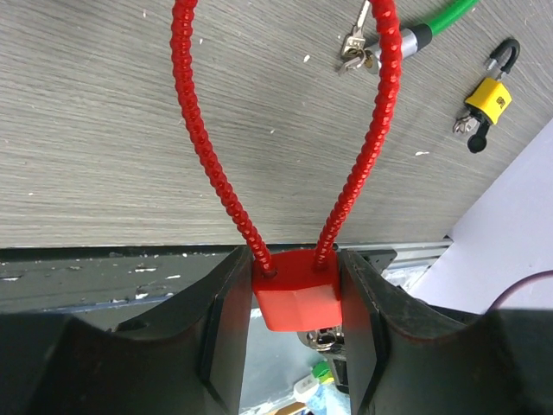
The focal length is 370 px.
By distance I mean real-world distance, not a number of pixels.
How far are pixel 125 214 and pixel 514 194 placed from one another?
64.8cm

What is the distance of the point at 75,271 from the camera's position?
0.300 metres

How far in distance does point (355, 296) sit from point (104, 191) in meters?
0.225

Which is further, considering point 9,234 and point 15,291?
point 15,291

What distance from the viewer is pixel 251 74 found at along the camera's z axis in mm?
257

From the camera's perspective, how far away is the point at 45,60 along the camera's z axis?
0.640 feet

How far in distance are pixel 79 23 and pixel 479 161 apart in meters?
0.535

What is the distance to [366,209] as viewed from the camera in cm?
46.7

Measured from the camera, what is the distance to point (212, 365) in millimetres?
76

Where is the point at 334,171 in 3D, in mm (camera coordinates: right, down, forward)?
(60, -37, 380)

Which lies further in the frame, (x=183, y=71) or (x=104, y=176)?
(x=104, y=176)

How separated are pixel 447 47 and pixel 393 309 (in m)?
0.334

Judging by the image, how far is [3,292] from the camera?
279mm

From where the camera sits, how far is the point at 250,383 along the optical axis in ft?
2.272

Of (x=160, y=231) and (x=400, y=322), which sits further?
(x=160, y=231)

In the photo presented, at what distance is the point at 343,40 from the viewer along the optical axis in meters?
0.274

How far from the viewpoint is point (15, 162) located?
223mm

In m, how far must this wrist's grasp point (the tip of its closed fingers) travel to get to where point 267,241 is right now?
0.259

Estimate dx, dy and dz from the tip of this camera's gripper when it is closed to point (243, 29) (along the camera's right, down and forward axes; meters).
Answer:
(-0.027, -0.129, 0.084)

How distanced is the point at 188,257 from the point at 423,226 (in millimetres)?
415

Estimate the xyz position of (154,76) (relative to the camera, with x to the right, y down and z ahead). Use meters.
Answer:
(-0.072, -0.078, 0.227)

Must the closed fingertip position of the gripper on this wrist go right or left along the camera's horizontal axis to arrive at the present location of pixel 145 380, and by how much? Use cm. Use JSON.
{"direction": "left", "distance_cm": 2.5}

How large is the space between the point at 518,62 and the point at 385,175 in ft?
0.656

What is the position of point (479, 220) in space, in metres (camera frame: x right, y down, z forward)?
(0.386, 0.024, 0.683)

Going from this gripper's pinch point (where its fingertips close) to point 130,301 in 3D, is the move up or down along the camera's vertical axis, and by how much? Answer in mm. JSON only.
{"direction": "down", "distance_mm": 69}

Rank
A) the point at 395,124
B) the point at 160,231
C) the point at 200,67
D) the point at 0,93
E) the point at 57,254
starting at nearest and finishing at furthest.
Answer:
the point at 0,93 → the point at 200,67 → the point at 57,254 → the point at 160,231 → the point at 395,124

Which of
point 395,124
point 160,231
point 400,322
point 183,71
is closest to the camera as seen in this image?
point 400,322
